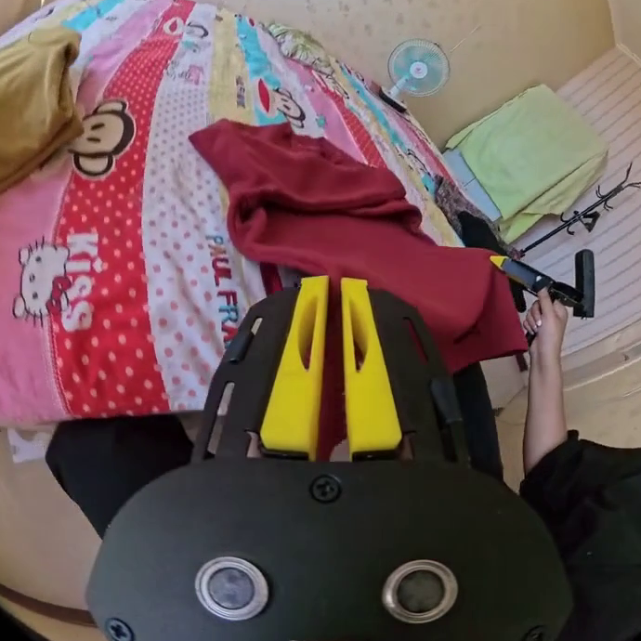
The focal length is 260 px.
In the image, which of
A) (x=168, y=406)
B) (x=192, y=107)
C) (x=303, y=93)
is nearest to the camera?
(x=168, y=406)

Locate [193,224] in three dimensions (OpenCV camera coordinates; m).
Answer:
(-0.157, -0.113, 0.288)

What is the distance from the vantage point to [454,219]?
82.0 cm

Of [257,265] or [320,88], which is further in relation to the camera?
[320,88]

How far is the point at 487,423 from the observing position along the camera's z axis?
1.457 feet

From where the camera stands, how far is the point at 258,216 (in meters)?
0.322

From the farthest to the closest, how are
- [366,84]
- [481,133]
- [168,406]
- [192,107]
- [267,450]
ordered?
[481,133] > [366,84] > [192,107] > [168,406] > [267,450]

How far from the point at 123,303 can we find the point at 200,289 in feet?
0.272

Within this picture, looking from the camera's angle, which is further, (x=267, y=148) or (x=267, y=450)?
(x=267, y=148)

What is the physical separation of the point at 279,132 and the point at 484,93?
2.232m

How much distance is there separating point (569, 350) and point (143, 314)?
305.5 centimetres

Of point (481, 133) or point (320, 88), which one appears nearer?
point (320, 88)

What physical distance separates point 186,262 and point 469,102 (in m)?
2.492

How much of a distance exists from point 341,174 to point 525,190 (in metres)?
2.023

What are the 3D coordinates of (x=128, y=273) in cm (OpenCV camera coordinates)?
(-19.4, -4.1, 22.3)

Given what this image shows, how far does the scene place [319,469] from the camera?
0.055 meters

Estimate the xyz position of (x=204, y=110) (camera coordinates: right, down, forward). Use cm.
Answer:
(-23.2, -39.1, 37.3)

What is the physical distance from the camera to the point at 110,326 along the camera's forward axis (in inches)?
8.03

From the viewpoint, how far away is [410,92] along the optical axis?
3.668 feet

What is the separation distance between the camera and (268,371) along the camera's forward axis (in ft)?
0.270

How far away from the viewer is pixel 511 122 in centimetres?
142.8

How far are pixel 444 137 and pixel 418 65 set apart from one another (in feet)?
3.596

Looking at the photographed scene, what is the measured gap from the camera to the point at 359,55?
104.5cm
